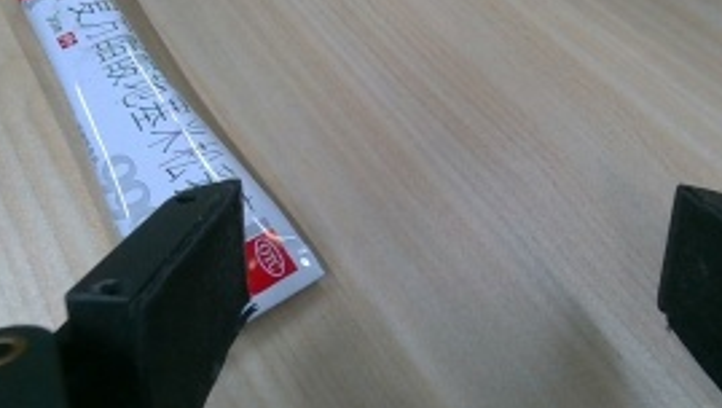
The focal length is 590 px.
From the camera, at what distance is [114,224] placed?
0.13 m

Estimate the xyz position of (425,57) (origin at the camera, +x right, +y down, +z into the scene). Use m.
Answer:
(0.017, -0.039, 0.151)

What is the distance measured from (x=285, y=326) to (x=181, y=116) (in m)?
0.05

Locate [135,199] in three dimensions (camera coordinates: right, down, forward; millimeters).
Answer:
(-46, -1, 122)

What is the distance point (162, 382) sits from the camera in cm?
6.9

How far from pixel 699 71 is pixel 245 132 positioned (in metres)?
0.12

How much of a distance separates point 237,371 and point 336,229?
0.117 ft

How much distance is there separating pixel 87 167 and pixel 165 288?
0.09m

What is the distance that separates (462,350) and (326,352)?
0.03 m

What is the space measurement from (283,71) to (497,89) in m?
0.06

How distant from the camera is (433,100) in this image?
14.5 centimetres

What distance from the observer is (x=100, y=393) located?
0.07 m

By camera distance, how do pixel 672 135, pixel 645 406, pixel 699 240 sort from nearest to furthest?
pixel 699 240, pixel 645 406, pixel 672 135

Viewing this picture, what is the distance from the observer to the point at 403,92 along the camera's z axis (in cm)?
14.7

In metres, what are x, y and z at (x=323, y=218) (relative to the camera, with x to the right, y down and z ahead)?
(-0.008, 0.003, 0.132)

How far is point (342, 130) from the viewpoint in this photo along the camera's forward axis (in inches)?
5.61

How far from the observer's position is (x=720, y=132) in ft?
0.45

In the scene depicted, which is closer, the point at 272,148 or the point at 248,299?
the point at 248,299

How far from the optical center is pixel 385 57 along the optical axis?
0.15m

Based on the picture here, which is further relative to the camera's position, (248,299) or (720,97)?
(720,97)

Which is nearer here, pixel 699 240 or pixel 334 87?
pixel 699 240

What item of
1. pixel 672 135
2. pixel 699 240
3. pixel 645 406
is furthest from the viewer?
pixel 672 135

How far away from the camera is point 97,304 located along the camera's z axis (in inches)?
2.50
